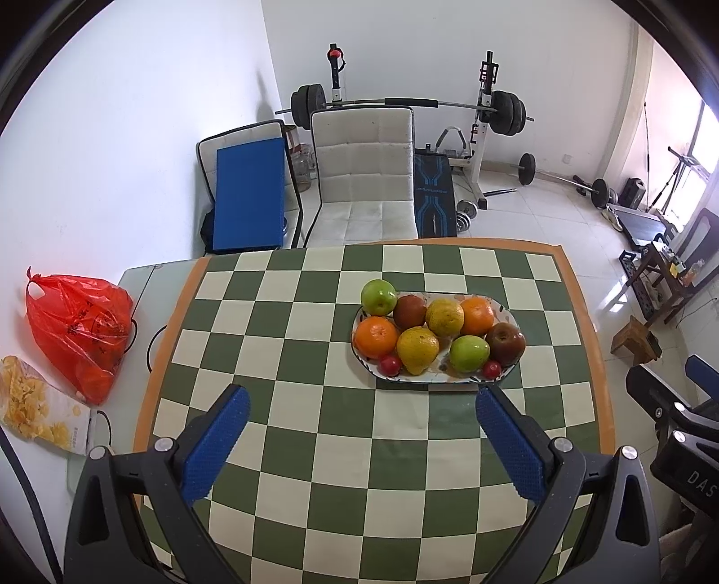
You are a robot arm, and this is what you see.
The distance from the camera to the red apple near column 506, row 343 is 14.0 inches.
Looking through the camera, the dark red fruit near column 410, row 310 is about 16.1 inches away.
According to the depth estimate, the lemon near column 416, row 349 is 14.5 inches from the camera.
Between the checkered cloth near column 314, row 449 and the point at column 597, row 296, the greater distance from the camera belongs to the point at column 597, row 296.
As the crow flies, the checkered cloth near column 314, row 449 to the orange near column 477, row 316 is 12.3 inches.
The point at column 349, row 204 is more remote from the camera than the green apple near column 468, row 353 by 30.7 inches.
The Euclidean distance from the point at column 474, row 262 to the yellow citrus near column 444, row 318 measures 8.4 inches.
